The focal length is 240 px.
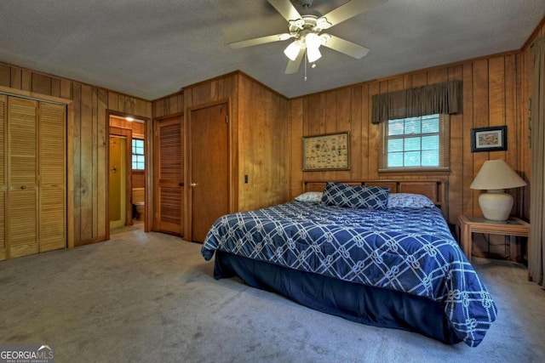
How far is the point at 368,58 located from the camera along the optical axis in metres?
2.98

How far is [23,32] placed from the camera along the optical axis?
239 cm

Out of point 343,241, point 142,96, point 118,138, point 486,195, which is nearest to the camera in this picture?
point 343,241

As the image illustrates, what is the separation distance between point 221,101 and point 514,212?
399 cm

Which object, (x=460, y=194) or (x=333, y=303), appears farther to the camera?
(x=460, y=194)

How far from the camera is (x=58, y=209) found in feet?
11.3

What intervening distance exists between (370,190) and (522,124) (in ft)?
6.00

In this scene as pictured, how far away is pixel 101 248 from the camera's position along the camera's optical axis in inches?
137

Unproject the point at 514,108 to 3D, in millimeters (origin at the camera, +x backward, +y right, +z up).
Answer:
(-2854, 2885, 872)

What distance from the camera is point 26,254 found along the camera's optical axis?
125 inches

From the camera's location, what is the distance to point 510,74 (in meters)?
2.88

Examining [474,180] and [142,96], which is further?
[142,96]

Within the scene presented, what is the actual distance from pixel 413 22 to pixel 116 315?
358cm

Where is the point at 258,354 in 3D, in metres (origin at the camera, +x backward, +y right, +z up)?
(-1.40, -0.08, -1.01)

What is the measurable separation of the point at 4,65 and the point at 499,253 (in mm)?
6567

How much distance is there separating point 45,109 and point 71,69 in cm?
69

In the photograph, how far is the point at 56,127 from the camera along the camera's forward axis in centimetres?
343

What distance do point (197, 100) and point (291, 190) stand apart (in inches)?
87.8

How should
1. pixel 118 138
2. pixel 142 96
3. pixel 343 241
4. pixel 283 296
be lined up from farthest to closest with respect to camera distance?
1. pixel 118 138
2. pixel 142 96
3. pixel 283 296
4. pixel 343 241

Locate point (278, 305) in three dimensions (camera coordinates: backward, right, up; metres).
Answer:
(-1.92, 0.04, -1.00)

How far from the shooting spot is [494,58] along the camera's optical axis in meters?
2.94

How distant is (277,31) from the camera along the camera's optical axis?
240 centimetres

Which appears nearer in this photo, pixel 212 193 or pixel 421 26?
pixel 421 26
